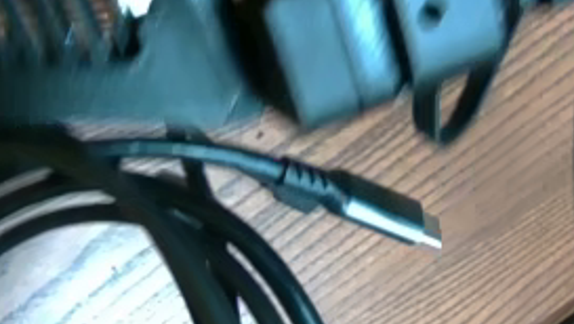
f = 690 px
[request] Hey, which is nearer the camera, the point at [183, 43] or the point at [364, 314]? Answer in JSON.
[reply] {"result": "point at [183, 43]"}
[request] I need the actual distance from the point at [7, 266] to the point at [501, 102], not the on-screen one. Report lengths in cm. Answer in JSON.
[reply] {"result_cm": 25.3}
[request] Tell me the distance from the viewpoint to the point at [501, 102]. Report lengths in cm. Answer in JSON.
[reply] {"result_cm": 36.2}
[request] is the point at [7, 266] further away than 13 cm from cam
Answer in JSON.
[reply] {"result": true}
